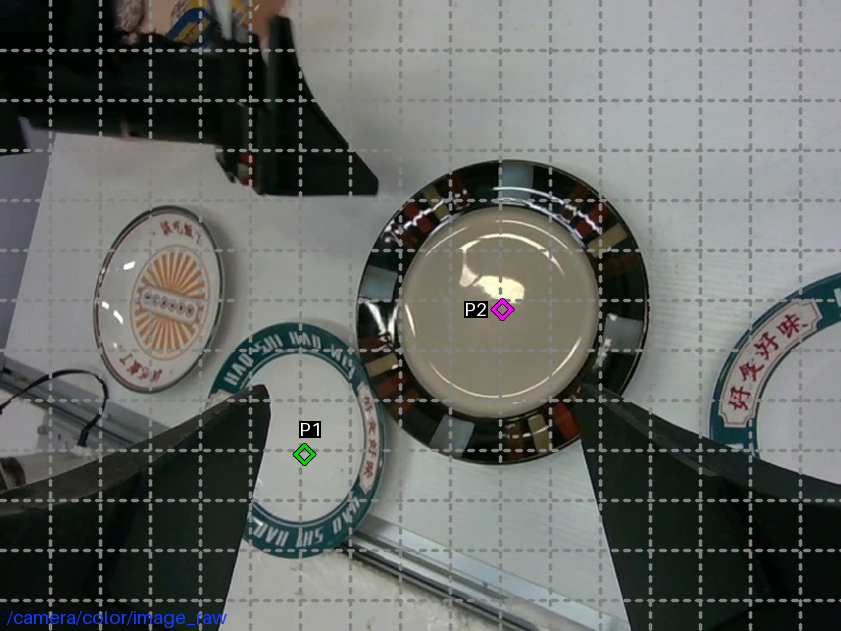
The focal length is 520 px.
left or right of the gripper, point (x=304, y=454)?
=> Left
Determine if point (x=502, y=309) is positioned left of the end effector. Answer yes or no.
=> No
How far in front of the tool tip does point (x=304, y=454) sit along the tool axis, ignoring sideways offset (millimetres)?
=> About 133 millimeters
